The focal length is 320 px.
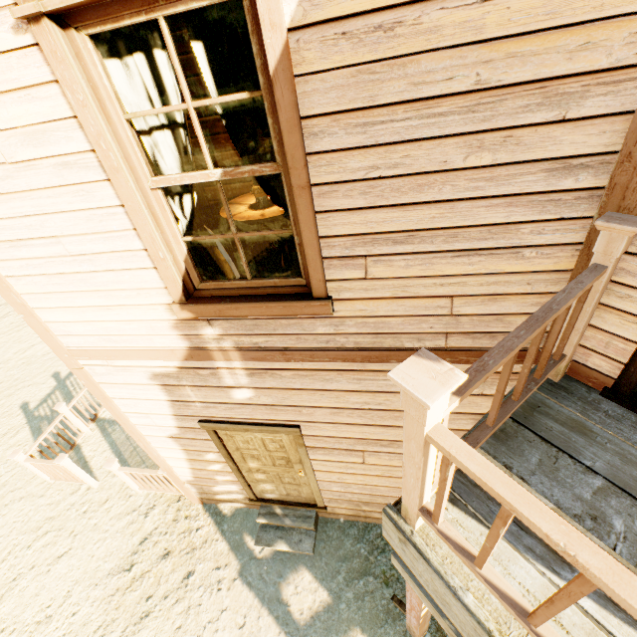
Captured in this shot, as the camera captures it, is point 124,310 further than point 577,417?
Yes

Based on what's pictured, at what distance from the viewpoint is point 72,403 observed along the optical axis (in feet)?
21.7

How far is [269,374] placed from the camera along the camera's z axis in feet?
9.77

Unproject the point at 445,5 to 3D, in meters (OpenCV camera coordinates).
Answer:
(0.51, -1.27, 1.29)

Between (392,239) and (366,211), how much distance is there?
238 millimetres

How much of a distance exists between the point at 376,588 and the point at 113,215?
525 cm

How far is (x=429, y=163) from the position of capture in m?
1.66

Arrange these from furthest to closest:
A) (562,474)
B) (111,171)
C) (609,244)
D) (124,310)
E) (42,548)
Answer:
(42,548)
(124,310)
(111,171)
(562,474)
(609,244)

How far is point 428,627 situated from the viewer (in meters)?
3.90

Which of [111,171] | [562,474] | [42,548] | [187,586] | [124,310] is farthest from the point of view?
[42,548]

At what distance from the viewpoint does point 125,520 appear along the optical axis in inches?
214

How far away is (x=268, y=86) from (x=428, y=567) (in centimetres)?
248

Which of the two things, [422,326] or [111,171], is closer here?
[111,171]

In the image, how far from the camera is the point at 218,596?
4438 millimetres

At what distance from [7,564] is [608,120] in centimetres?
884

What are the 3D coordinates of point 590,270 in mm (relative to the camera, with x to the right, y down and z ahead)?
(1398, -248, 1636)

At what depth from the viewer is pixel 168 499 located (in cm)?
561

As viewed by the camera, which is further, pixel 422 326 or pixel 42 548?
pixel 42 548

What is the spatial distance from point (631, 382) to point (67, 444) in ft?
29.9

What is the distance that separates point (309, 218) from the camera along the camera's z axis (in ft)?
6.31

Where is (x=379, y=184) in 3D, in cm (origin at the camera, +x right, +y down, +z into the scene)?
(34, -74, 176)

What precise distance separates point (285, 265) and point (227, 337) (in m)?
0.81

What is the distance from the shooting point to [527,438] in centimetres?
192
